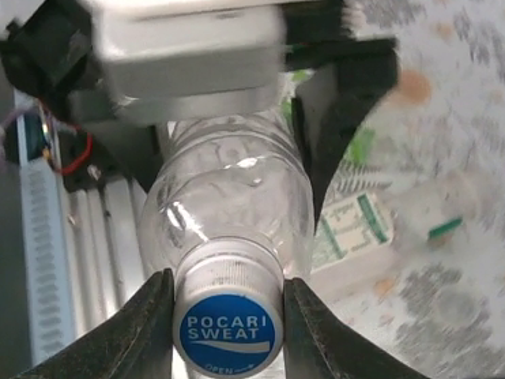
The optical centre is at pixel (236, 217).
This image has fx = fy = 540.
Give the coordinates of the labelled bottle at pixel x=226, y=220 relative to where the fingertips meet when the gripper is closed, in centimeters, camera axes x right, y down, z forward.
(-0.1, -1.8, 1.0)
